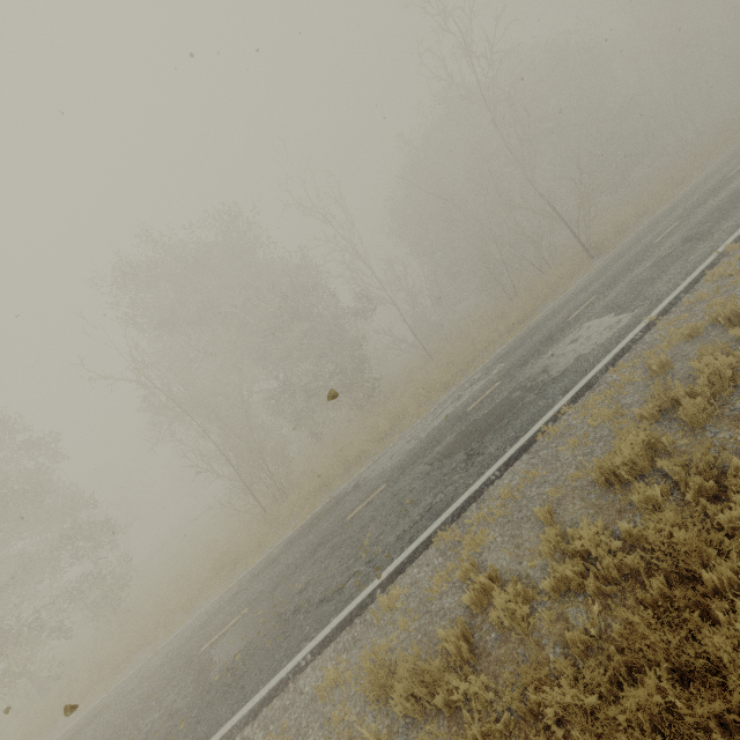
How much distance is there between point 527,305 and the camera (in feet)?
63.3

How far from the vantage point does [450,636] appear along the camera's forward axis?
4750 millimetres

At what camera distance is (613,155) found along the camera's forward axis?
34.0m

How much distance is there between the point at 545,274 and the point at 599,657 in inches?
995

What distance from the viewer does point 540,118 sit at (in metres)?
30.9

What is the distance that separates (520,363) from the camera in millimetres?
12312

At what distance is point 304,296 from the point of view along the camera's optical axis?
23.2 m

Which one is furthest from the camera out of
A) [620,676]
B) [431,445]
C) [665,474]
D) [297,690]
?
[431,445]

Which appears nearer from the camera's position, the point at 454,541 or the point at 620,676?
the point at 620,676

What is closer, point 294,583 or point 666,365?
point 666,365

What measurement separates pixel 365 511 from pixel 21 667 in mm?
15183

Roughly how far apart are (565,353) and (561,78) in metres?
32.4

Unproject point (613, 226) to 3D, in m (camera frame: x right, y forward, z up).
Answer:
(15.02, 22.83, 8.88)

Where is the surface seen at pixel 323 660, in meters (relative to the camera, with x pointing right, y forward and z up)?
(-0.82, 6.50, -5.11)

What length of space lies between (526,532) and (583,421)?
114 inches

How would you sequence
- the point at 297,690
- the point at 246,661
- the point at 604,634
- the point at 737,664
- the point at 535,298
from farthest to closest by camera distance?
the point at 535,298, the point at 246,661, the point at 297,690, the point at 604,634, the point at 737,664

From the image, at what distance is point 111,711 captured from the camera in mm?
10281

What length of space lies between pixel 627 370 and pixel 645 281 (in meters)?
5.00

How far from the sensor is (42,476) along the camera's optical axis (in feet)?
61.8

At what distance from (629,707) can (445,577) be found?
3354 millimetres

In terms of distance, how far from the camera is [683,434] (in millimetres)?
5480

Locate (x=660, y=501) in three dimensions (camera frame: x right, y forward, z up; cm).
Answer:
(367, 467, -166)

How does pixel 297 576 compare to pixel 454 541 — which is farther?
pixel 297 576
